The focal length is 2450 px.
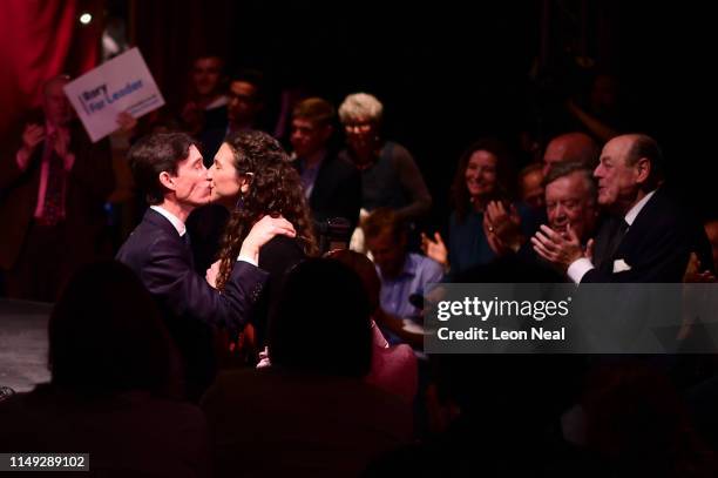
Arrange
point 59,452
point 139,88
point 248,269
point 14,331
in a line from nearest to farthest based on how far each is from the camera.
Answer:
point 59,452 < point 248,269 < point 14,331 < point 139,88

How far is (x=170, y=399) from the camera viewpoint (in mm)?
4379

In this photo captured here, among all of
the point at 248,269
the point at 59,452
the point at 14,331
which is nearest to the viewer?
the point at 59,452

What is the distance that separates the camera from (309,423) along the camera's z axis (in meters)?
4.36

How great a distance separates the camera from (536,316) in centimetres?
622

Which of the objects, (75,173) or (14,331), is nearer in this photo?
(14,331)

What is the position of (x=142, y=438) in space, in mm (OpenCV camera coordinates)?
(-371, 342, 4203)

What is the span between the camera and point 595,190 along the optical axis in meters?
7.93

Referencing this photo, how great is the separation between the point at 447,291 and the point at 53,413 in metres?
3.11

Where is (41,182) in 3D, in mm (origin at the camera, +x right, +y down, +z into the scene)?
(-1476, -262, 11406)

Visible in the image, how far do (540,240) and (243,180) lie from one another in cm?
151

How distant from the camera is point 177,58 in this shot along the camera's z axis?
13.3m

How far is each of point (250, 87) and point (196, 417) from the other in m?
6.63

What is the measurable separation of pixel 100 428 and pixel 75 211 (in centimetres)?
756

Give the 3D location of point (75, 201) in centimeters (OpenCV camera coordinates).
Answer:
(-134, -18, 1164)

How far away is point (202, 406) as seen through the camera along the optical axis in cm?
456

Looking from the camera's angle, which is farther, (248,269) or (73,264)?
(73,264)

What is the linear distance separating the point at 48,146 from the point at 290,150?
1.21 metres

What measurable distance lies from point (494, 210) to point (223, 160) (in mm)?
2797

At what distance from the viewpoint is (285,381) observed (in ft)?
14.5

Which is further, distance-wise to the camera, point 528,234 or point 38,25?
point 38,25

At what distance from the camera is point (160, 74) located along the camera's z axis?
43.3ft

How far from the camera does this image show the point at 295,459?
4.35 m
